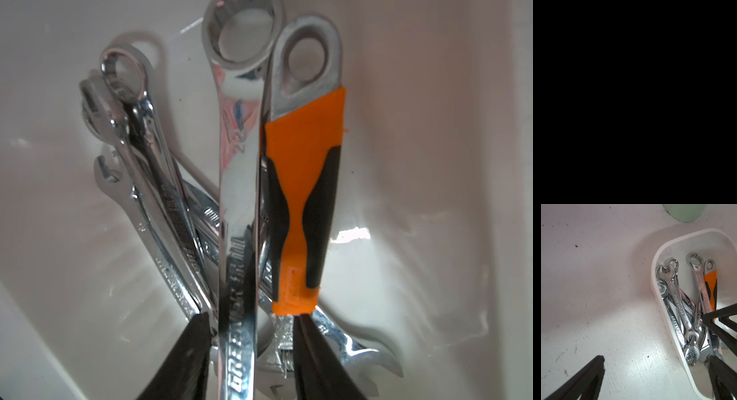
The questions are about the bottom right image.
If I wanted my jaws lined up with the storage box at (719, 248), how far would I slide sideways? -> Close to 0.125 m to the right.
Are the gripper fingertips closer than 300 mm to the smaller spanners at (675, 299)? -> yes
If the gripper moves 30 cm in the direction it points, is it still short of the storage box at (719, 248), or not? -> no
